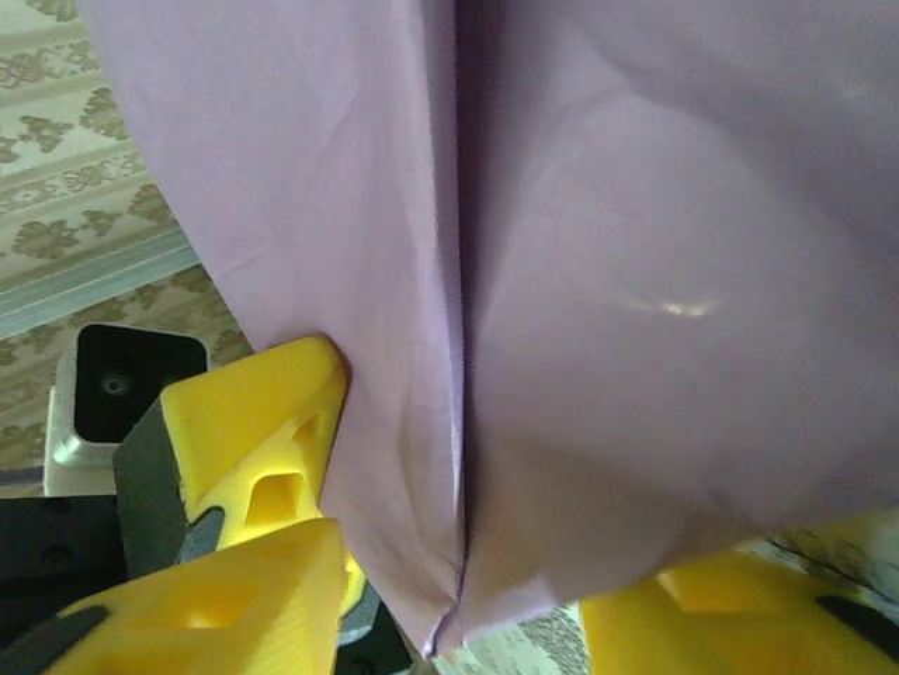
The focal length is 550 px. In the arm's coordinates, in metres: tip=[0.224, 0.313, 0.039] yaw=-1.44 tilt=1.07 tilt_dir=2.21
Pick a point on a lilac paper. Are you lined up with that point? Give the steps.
Lilac paper: at (679, 200)
Spot straight below the gripper: (501, 519)
Error right in the image ≈ -0.001 m
Error up in the image ≈ 0.058 m
Image right, in the arm's axes = (cos(yaw), sin(yaw)) = (cos(-1.44), sin(-1.44)) = (0.130, -0.991)
Image up, in the arm's axes = (-sin(yaw), cos(yaw)) = (0.991, 0.130)
Move = error right × image right + error up × image up = -0.001 × (0.130, -0.991) + 0.058 × (0.991, 0.130) = (0.057, 0.009) m
Target = tip + move = (0.224, 0.313) + (0.057, 0.009) = (0.281, 0.322) m
Distance to move = √(0.057² + 0.009²) = 0.058 m
Lined up (within 0.02 m)? 0.058 ≥ 0.02, so no
